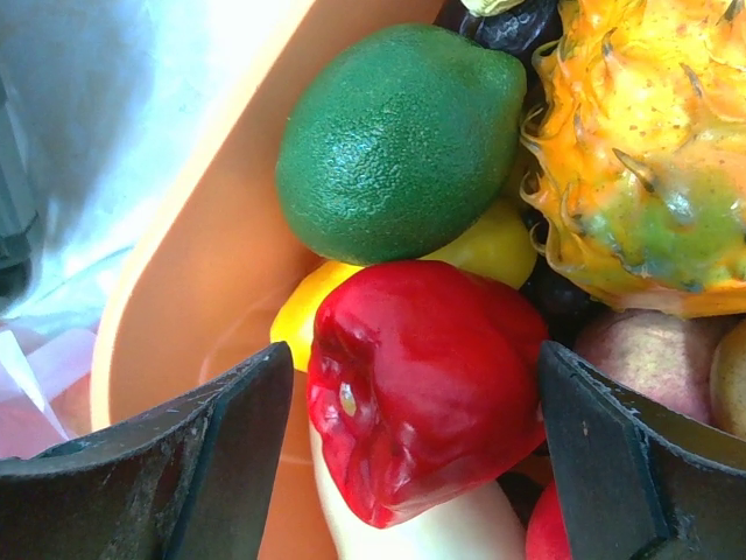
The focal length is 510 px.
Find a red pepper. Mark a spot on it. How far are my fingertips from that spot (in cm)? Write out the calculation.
Where the fingertips would meet: pixel (414, 353), depth ≈ 14.9 cm
Red pepper: pixel (429, 333), depth ≈ 13.0 cm
Forward = object depth − fingertip depth = 13.0 − 14.9 = -1.9 cm
Right of the fingertips ≈ 0.4 cm
Down from the fingertips ≈ -0.8 cm
Distance = √(forward² + right² + down²) = √((-1.9)² + 0.4² + (-0.8)²) = 2.1 cm
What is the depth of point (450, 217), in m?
0.147
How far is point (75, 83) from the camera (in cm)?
37.8
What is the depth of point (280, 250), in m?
0.210
